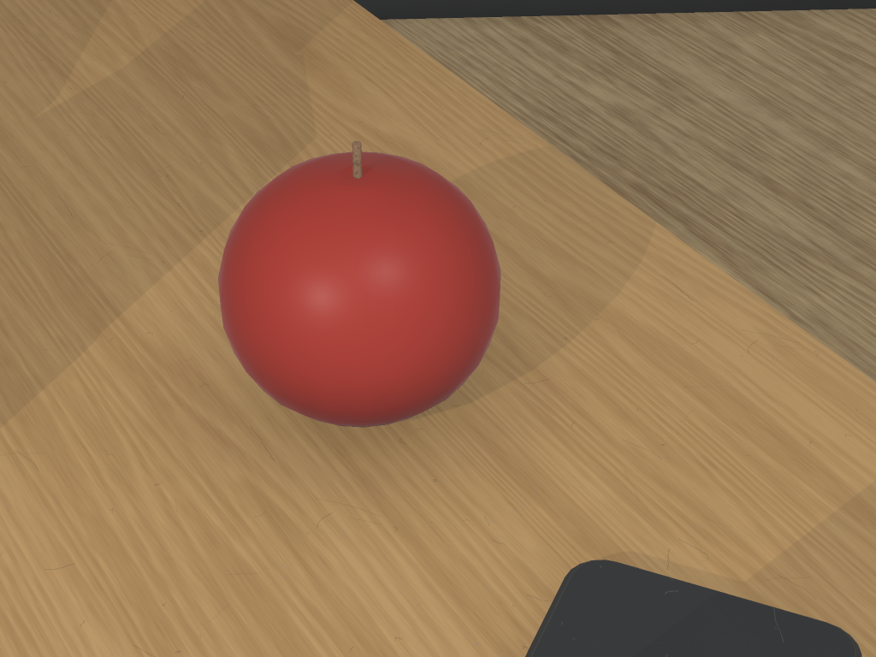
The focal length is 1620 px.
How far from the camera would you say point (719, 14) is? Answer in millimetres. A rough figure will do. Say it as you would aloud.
two thousand eight hundred seventy-nine millimetres
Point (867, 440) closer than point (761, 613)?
no
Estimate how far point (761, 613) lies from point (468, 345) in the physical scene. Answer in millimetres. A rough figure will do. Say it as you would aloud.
one hundred five millimetres
